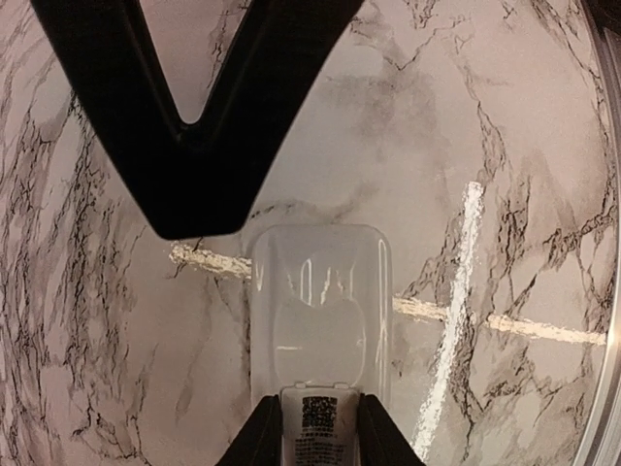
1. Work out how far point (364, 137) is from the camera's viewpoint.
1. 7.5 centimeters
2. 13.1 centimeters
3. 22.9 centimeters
2
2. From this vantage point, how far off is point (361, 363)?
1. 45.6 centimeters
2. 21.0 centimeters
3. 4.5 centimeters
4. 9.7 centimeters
4
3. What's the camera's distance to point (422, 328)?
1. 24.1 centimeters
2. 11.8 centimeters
2
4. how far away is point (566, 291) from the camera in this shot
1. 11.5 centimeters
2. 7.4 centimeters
1
